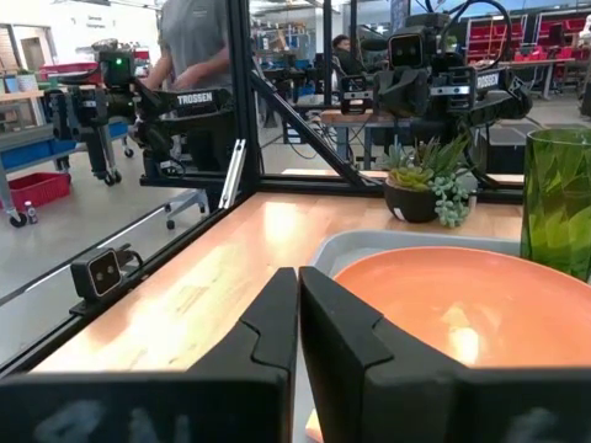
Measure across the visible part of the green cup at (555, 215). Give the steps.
True size ≈ 14.5 cm
Edges: (538, 262), (589, 130)
Size in the image = √((589 - 538)² + (262 - 130)²) = 142 px
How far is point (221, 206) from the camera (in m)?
0.760
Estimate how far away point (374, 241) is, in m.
0.543
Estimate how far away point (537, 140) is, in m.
0.391
